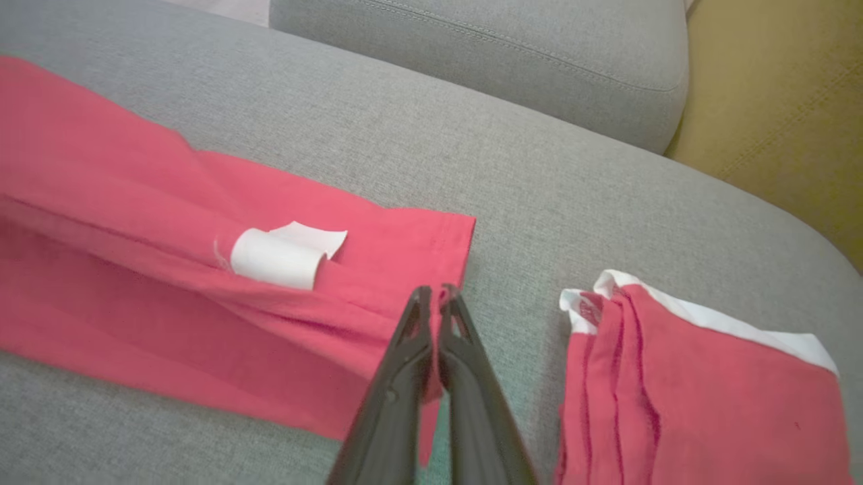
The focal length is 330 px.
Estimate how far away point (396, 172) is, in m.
0.204
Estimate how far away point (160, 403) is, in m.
0.134
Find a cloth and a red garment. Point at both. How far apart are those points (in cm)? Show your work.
Cloth: at (702, 405), depth ≈ 12.5 cm
Red garment: at (130, 207), depth ≈ 10.8 cm
Difference in the image plane ≈ 21.9 cm
Depth difference = 12.5 - 10.8 = 1.7 cm
Total distance = √(difference in the image plane² + depth difference²) = √(21.9² + 1.7²) = 22.0 cm
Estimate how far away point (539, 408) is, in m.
0.153
